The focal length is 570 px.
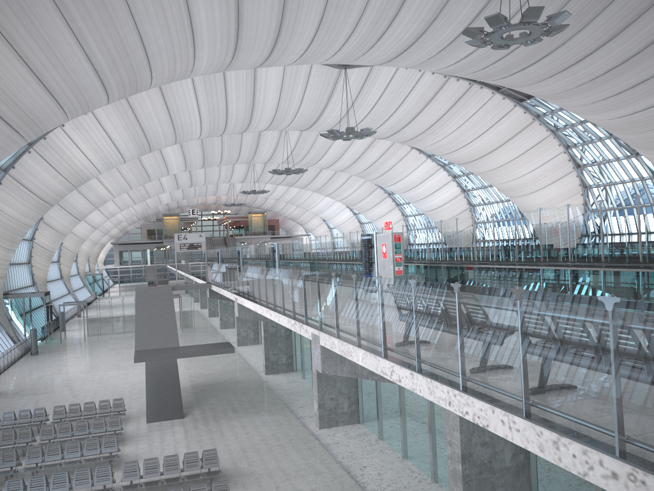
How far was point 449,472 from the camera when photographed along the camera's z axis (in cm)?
1150

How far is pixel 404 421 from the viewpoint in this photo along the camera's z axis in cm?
1730

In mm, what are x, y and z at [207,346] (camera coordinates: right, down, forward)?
(-4640, 3897, 21945)

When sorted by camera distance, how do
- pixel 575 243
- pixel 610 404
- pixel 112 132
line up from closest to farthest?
pixel 610 404
pixel 575 243
pixel 112 132

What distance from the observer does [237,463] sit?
56.9 ft

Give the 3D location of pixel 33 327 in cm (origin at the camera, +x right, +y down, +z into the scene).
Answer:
(-2299, 643, 4436)

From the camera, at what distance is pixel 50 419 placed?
2332 cm

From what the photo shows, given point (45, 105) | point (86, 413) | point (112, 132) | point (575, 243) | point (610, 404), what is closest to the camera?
point (610, 404)

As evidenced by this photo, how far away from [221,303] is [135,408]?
82.2 feet

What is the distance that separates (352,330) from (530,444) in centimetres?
410

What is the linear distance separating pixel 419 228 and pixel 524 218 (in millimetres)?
5852

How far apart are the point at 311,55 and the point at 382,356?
83.4ft

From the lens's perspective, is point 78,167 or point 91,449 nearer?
point 91,449

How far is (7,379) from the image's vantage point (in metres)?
31.8

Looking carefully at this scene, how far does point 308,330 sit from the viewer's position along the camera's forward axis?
10.9 m

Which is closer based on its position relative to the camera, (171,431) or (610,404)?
(610,404)

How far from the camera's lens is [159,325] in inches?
932

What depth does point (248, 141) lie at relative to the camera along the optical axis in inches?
2349

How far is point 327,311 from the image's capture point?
961 centimetres

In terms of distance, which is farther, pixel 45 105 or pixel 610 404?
pixel 45 105

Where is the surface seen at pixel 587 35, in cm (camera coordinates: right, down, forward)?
(1347, -1083, 2924)

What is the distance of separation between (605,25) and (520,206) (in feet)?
94.5

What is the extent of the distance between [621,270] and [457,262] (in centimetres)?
753
